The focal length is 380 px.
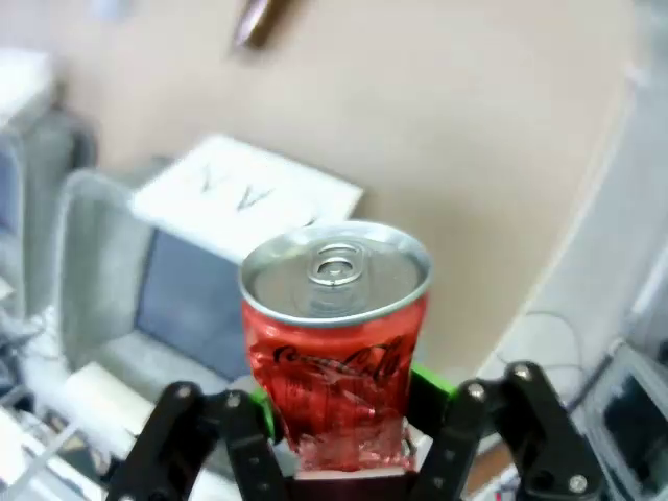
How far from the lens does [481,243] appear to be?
0.977 feet

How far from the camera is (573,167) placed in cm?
26.6

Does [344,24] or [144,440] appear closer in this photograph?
[144,440]

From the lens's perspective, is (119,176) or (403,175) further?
(403,175)

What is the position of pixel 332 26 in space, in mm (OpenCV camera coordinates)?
(-2, -183, 263)

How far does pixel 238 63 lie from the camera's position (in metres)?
0.283

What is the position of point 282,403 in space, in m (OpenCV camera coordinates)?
(-0.016, 0.044, 0.108)

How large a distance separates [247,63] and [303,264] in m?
0.241

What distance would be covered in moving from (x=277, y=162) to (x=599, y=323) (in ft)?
4.377

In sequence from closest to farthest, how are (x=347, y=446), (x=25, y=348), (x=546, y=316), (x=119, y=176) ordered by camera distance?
(x=347, y=446), (x=119, y=176), (x=25, y=348), (x=546, y=316)

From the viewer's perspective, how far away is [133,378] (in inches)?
13.52

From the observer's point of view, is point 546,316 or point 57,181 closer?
point 57,181

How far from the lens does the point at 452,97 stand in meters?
0.267

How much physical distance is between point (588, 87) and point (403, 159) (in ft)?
0.573

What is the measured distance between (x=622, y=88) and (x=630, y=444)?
124.3 centimetres

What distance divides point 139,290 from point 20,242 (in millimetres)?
134

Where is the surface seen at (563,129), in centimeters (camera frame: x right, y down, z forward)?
(18.6, -10.4, 25.8)

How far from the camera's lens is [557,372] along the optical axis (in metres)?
1.193

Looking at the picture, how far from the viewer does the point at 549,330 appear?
1.155 metres

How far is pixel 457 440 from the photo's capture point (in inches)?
3.19

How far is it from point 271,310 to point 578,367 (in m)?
1.476

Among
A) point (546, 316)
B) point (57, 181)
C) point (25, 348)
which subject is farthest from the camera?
point (546, 316)

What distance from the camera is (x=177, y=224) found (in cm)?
21.9
